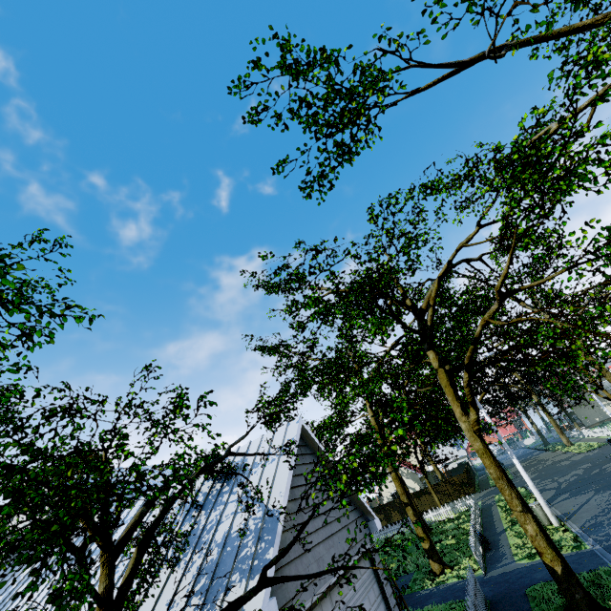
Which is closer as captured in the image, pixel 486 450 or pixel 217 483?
pixel 217 483

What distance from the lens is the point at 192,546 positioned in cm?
676

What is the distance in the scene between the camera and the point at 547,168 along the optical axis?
20.6 ft

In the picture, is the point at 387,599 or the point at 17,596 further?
the point at 387,599

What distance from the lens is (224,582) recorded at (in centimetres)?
541

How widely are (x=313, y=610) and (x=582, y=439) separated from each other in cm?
5362

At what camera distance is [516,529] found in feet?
55.7

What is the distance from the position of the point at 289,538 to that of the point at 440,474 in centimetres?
4044

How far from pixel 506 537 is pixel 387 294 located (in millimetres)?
15508

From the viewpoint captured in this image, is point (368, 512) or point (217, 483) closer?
point (217, 483)

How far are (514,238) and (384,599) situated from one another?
10.4m

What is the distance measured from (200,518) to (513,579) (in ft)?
40.1

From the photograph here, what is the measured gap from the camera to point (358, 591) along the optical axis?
780cm

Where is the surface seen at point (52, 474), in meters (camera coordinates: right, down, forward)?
(-2.19, 1.45, 2.63)

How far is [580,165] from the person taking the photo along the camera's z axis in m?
6.01

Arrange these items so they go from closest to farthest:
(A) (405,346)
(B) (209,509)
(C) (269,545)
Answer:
(C) (269,545)
(B) (209,509)
(A) (405,346)

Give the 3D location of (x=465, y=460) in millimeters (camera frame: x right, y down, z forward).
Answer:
(30539, 29628, 58344)

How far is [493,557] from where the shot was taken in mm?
14352

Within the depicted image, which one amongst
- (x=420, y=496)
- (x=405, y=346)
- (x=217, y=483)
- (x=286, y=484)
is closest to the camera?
(x=286, y=484)

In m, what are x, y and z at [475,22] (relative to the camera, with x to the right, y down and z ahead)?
(3.42, -5.68, 6.12)

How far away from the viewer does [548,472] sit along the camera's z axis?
29.9 meters

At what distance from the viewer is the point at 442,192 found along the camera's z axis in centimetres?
1123

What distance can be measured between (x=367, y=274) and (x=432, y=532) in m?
22.9
